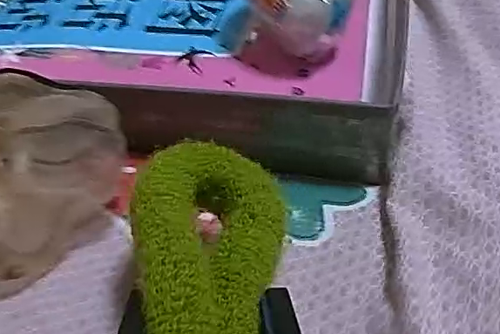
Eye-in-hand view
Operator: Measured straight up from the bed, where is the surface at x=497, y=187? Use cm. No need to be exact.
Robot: 0
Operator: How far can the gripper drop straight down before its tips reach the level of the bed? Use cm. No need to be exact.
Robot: 2
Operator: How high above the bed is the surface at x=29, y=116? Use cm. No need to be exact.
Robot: 3
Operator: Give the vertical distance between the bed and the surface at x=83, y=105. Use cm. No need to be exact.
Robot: 3
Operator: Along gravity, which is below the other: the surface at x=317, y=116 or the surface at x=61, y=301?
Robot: surface at x=61, y=301
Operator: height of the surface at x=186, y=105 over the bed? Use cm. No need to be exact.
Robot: 2
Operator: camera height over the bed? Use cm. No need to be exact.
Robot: 14
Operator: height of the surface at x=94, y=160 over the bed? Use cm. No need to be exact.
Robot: 2
